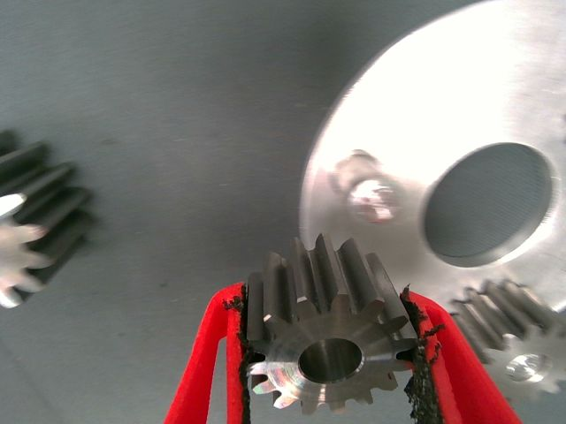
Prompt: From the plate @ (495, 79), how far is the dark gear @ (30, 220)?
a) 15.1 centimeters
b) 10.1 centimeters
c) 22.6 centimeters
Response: a) 15.1 centimeters

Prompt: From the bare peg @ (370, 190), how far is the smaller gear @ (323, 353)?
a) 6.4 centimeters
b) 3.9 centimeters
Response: a) 6.4 centimeters

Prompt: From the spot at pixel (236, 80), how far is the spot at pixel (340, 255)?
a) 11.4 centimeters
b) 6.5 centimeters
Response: b) 6.5 centimeters

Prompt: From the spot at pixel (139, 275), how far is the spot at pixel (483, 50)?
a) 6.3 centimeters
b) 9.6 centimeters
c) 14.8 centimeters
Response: c) 14.8 centimeters

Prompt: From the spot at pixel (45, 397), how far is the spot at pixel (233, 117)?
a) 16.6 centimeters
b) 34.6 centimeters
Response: a) 16.6 centimeters

